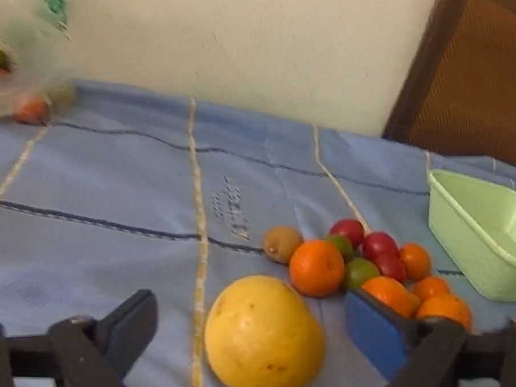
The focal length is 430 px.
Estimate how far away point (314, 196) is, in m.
0.409
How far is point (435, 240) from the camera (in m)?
0.400
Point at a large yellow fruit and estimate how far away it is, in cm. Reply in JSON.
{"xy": [263, 338], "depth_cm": 17.7}
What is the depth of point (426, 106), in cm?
53.1
